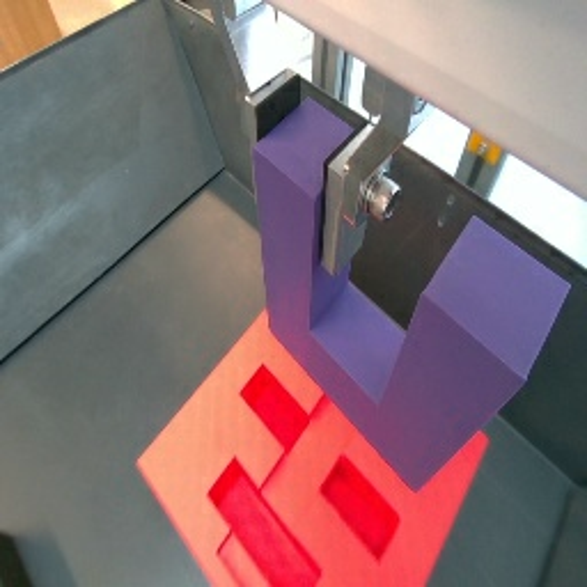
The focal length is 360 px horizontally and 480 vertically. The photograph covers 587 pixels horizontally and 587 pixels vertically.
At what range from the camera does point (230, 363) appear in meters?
0.365

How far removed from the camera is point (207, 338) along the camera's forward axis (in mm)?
438

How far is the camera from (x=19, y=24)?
1655mm

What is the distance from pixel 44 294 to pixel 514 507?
1.839 feet

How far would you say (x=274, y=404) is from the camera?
0.388m

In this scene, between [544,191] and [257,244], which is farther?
[257,244]

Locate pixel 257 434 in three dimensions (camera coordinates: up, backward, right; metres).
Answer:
(-0.099, -0.333, -0.027)

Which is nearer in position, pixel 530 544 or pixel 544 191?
pixel 530 544

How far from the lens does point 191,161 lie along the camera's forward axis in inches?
21.32

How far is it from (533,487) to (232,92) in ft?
1.633

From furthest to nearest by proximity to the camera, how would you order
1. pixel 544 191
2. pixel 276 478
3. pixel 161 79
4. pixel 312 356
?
pixel 161 79 → pixel 544 191 → pixel 276 478 → pixel 312 356

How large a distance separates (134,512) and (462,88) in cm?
39.1

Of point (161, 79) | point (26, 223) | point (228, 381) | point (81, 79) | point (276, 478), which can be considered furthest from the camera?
point (161, 79)

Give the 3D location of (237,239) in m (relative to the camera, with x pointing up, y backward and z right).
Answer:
(0.057, -0.507, -0.070)

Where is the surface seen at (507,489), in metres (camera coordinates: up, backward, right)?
(-0.150, -0.360, 0.224)

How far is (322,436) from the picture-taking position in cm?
34.0

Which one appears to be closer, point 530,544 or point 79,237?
point 530,544

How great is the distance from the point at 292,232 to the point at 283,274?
0.087ft

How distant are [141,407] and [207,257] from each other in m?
0.170

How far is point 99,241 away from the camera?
47.6 centimetres

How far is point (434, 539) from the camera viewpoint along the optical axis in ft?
0.961

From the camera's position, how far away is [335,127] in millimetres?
134

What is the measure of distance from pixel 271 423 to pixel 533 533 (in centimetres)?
26.7
